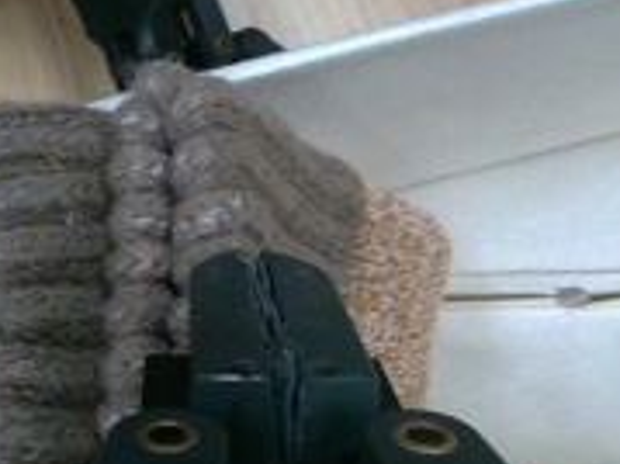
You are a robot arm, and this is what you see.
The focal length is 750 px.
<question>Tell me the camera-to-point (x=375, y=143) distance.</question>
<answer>About 207 mm</answer>
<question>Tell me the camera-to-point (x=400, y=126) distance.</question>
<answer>About 203 mm</answer>
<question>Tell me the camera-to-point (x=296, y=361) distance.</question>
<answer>About 83 mm</answer>
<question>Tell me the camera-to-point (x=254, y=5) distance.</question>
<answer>About 272 mm</answer>
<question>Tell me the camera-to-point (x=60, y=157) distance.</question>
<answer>About 122 mm</answer>
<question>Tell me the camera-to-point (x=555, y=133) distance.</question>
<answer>About 242 mm</answer>
